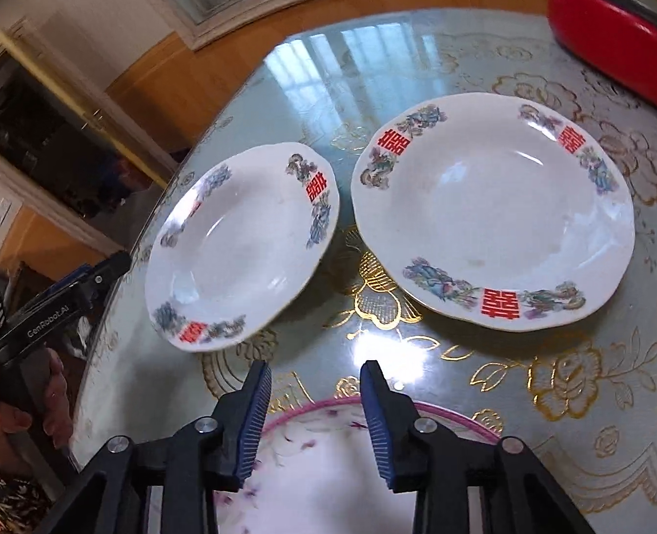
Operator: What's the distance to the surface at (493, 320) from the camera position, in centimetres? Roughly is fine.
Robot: Looks like 13 centimetres.
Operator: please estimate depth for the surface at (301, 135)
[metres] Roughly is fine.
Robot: It's about 0.32 metres away.
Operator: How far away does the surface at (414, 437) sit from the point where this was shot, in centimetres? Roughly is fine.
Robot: About 7 centimetres from the camera.
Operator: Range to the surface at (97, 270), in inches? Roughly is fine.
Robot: Close to 6 inches.
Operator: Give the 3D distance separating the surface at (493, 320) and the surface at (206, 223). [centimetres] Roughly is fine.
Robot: Best guess: 26 centimetres.
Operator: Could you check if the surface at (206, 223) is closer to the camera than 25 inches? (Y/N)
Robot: Y
